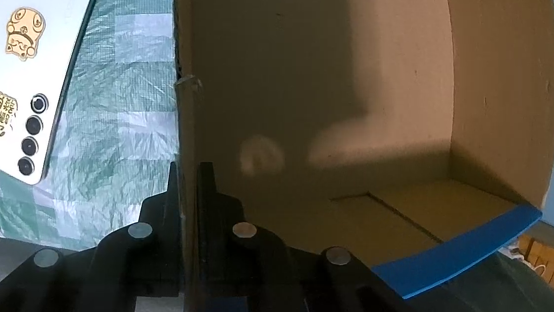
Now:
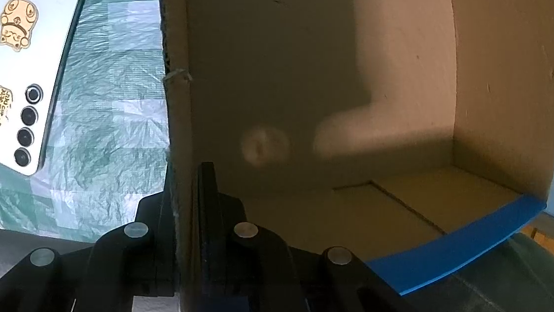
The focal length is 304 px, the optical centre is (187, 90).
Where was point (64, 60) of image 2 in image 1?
[70, 71]
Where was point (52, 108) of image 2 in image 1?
[57, 119]
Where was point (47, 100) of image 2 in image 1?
[52, 110]
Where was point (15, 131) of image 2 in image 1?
[19, 140]
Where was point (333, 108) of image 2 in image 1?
[335, 121]
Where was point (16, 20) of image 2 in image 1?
[23, 29]
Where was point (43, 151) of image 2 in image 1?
[47, 160]
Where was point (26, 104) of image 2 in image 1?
[31, 114]
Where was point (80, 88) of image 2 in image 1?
[86, 99]
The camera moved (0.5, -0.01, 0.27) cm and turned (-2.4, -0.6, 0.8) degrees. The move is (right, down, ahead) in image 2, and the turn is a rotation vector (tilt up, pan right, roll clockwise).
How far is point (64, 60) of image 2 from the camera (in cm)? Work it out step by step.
Match in image 1: (70, 71)
Lens distortion: too large to triangulate
Depth by eye ≈ 18.1 cm
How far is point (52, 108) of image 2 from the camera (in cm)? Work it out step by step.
Match in image 1: (57, 119)
Lens distortion: too large to triangulate
Depth by eye ≈ 18.5 cm
